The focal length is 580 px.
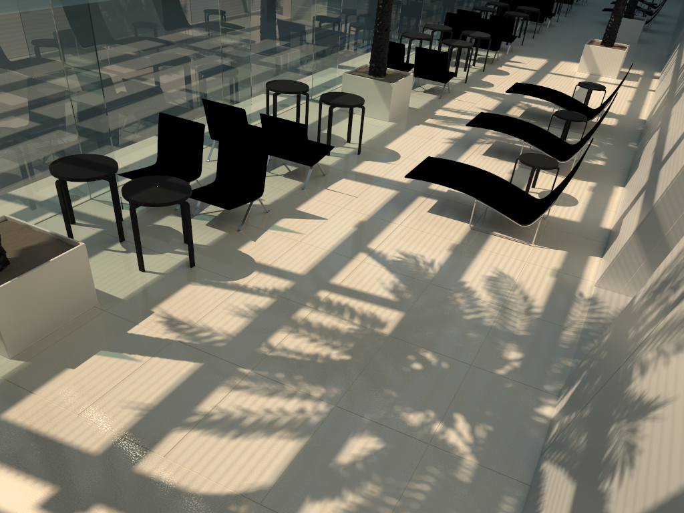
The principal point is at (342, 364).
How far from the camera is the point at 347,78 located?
10551 mm

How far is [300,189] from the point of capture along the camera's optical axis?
8.03 metres

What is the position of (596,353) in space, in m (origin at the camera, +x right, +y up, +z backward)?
(2.04, 0.09, -4.67)

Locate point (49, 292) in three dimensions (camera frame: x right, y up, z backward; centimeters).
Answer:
(-251, 62, -501)

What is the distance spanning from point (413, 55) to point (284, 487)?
47.1ft

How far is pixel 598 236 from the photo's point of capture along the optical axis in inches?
302

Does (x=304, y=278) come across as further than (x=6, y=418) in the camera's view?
Yes

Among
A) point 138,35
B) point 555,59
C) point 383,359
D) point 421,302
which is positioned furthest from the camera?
point 555,59

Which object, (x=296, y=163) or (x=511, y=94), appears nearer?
(x=296, y=163)

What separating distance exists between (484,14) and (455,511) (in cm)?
1939

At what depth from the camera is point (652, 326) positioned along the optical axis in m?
3.64

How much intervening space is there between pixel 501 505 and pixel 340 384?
5.41ft

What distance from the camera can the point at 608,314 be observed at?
6.20 metres

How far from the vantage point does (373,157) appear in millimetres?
9183

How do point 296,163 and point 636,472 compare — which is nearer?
point 636,472

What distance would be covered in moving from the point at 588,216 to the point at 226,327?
5520 mm

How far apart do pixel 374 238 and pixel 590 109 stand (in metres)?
7.19

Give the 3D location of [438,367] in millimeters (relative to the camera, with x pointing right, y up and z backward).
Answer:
(874, -26, -5272)

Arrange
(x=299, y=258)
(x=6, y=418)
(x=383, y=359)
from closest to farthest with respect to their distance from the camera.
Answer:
1. (x=6, y=418)
2. (x=383, y=359)
3. (x=299, y=258)

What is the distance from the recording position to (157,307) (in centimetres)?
562

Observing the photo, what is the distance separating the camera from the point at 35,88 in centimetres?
610

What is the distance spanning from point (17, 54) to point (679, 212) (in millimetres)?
6794

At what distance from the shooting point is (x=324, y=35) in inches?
414
